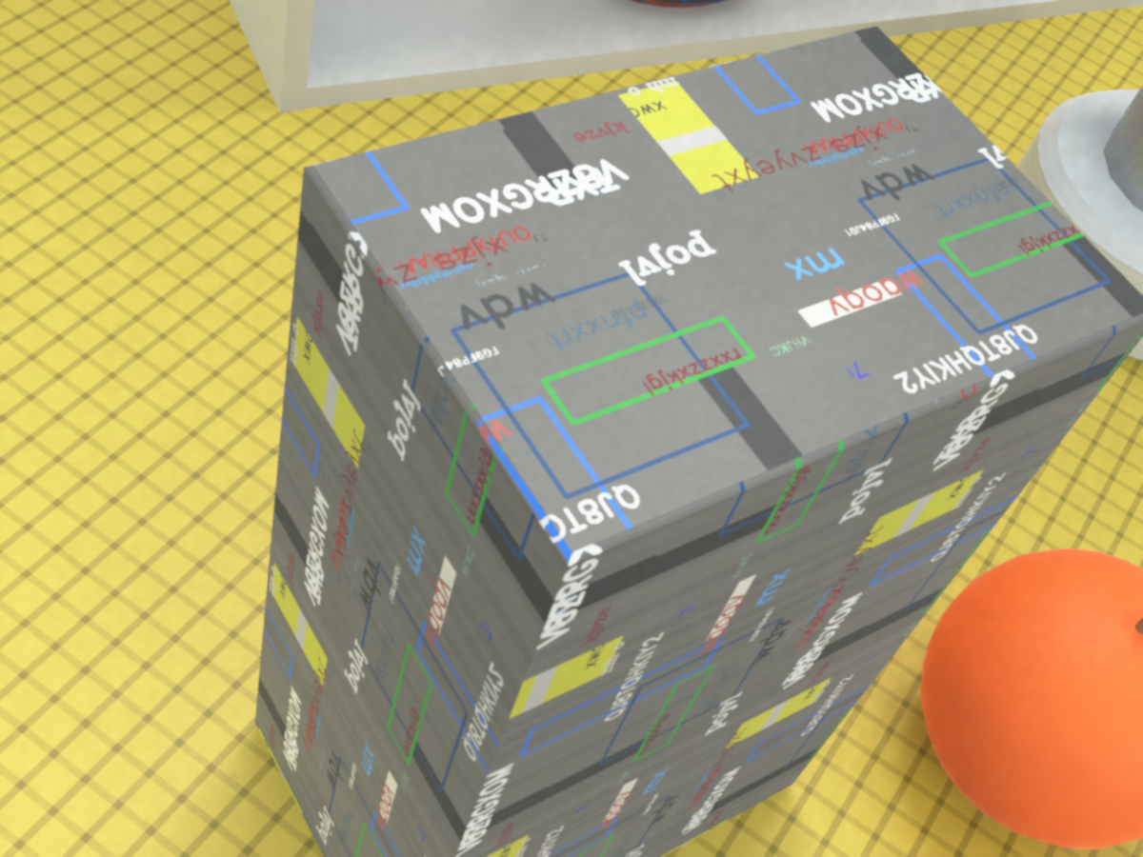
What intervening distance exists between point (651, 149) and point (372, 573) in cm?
6.9

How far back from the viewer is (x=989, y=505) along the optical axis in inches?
8.70

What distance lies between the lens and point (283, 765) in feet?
0.931

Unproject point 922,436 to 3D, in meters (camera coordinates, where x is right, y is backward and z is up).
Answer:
(0.043, -0.179, -0.001)

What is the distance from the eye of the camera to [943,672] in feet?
0.973

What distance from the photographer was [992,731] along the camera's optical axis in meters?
0.284

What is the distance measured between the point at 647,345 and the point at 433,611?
0.150ft

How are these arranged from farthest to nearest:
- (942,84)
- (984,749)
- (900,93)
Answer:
(942,84) > (984,749) > (900,93)

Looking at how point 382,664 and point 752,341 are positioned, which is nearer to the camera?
point 752,341

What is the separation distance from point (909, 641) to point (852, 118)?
0.169m

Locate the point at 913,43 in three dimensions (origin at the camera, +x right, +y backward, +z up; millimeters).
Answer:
(114, -488, 129)

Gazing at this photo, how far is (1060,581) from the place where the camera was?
29.1 cm

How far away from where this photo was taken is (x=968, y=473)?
0.663ft

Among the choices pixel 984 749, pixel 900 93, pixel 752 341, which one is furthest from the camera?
pixel 984 749

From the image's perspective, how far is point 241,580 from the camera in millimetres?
313

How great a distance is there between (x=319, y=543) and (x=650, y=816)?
0.084m

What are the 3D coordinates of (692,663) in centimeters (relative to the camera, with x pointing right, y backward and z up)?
(1.7, -20.1, -3.2)

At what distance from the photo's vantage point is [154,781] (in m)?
0.282

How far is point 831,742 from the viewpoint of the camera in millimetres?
319

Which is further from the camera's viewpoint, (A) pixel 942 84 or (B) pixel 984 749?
(A) pixel 942 84

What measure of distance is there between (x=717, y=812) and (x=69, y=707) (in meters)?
0.130

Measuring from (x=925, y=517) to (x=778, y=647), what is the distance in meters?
0.030
